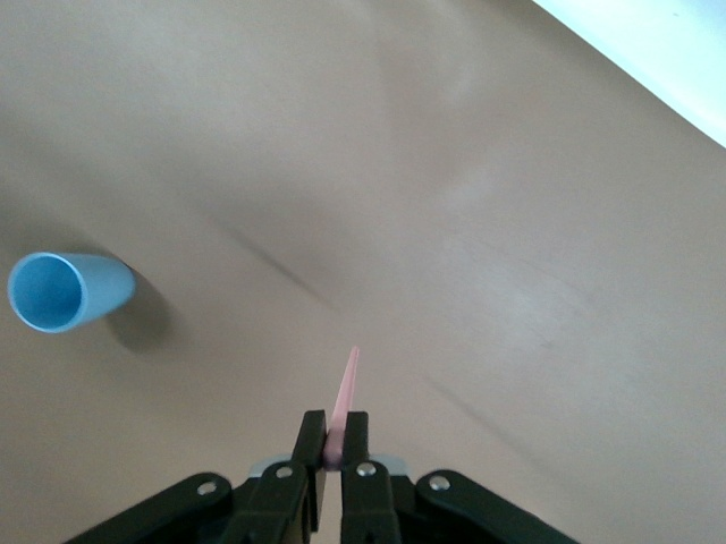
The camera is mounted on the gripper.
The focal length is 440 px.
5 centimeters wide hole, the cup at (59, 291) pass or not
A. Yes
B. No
B
